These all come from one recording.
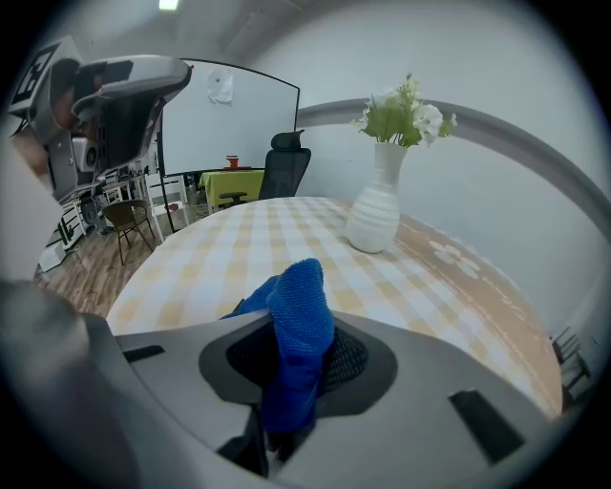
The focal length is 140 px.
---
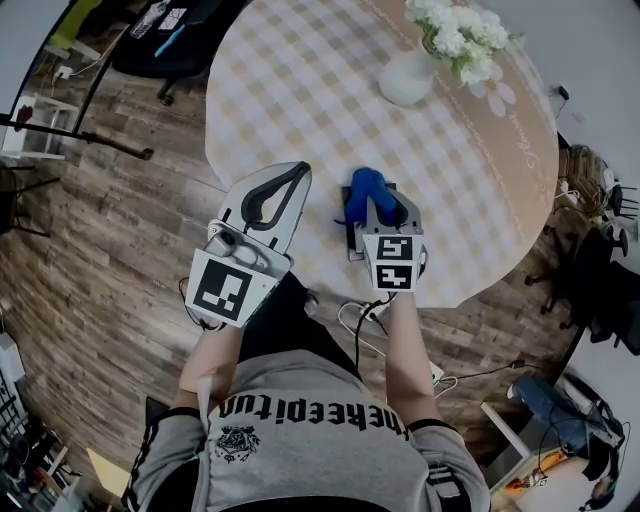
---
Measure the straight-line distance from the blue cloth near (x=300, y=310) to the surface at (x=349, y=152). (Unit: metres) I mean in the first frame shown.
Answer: 1.422
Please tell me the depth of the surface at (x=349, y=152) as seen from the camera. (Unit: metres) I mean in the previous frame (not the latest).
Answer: 1.152
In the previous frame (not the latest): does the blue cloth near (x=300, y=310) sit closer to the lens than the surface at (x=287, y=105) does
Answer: Yes.
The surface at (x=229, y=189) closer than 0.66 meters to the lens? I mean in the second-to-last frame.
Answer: No.
